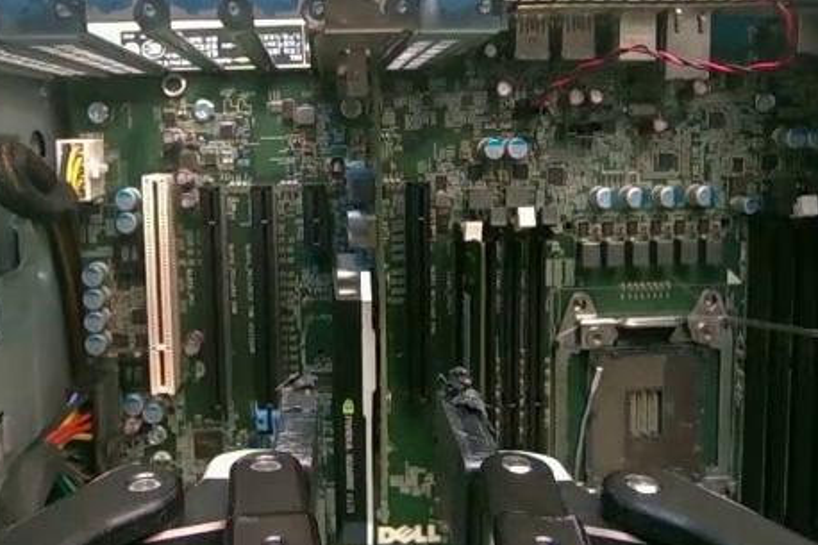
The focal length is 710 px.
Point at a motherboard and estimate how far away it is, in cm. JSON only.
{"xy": [368, 231], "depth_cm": 22.0}
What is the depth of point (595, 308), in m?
0.291
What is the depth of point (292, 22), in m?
0.173
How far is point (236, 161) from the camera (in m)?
0.282
